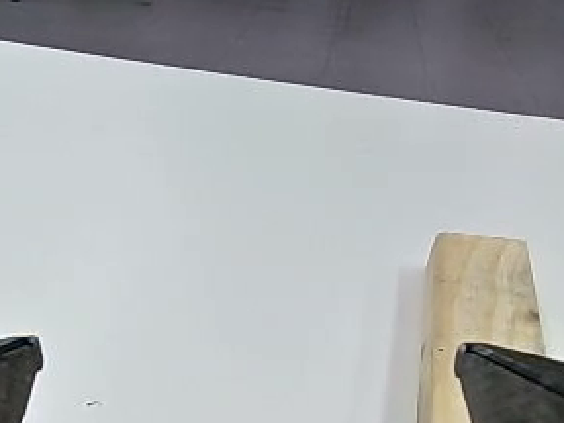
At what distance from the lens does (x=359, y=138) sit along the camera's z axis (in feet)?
1.271

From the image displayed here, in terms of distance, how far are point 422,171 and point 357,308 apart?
14.2 centimetres

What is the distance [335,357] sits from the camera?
0.698ft

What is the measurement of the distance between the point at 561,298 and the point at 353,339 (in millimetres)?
101

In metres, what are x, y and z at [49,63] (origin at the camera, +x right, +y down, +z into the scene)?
(-0.164, -0.102, 0.445)

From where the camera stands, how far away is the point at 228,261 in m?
0.258

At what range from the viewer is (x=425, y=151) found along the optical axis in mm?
380

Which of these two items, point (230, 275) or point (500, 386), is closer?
point (500, 386)

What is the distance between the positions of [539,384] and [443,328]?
5.08 inches

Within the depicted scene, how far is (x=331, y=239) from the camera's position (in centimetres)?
28.3

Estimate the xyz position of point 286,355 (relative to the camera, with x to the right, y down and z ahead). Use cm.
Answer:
(0.2, 5.2, 21.0)

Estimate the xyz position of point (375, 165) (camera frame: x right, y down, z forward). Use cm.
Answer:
(5.4, -2.5, 35.6)

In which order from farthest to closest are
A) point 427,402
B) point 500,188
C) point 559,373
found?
point 500,188, point 427,402, point 559,373

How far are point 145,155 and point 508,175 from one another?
0.689 ft

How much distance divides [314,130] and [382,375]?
213 mm

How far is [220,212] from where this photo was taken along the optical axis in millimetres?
295

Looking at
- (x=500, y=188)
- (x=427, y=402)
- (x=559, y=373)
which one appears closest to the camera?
(x=559, y=373)

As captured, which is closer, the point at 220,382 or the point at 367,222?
the point at 220,382

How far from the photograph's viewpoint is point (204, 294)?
0.775 ft

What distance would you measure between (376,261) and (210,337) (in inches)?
3.62

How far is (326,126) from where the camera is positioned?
1.305ft

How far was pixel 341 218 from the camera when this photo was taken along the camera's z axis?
30.1 centimetres

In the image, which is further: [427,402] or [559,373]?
[427,402]
